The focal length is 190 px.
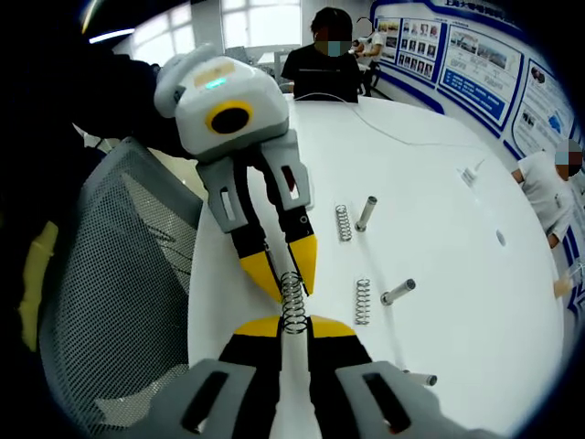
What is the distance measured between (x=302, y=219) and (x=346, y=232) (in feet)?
0.426

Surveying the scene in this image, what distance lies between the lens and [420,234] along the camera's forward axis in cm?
25.2

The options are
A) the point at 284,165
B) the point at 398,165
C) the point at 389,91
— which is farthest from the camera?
the point at 389,91

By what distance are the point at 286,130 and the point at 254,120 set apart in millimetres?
35

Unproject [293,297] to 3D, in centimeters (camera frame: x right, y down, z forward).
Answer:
(-0.1, 5.2, 13.3)

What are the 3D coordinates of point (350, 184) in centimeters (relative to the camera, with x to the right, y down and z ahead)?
(9.2, -7.0, 31.0)

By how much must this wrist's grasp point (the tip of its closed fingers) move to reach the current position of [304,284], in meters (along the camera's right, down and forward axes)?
(0.003, -0.017, 0.017)

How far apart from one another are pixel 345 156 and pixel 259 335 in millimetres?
354

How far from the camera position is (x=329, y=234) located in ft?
0.832

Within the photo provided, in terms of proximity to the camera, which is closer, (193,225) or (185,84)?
(185,84)

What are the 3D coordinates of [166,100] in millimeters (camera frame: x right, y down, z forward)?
(-81, -79, 81)

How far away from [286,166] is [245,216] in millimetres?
48

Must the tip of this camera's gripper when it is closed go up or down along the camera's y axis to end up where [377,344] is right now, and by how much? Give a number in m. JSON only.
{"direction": "down", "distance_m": 0.069}

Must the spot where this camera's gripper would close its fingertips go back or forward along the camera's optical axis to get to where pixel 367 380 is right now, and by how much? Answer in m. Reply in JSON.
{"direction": "back", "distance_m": 0.080}

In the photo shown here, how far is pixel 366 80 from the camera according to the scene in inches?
65.05

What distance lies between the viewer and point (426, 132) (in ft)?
1.546

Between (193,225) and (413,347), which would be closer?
(413,347)

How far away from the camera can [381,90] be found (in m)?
2.926

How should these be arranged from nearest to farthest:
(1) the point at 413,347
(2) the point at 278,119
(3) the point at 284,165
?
1. (2) the point at 278,119
2. (3) the point at 284,165
3. (1) the point at 413,347

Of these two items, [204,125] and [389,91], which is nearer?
[204,125]

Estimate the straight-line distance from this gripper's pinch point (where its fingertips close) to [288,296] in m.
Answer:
0.016

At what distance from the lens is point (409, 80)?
80.96 inches

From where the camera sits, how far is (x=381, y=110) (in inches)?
21.20

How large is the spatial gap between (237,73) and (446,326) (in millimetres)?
328

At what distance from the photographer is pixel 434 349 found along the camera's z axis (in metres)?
0.155

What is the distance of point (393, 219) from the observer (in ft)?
0.881

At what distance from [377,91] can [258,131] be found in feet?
14.513
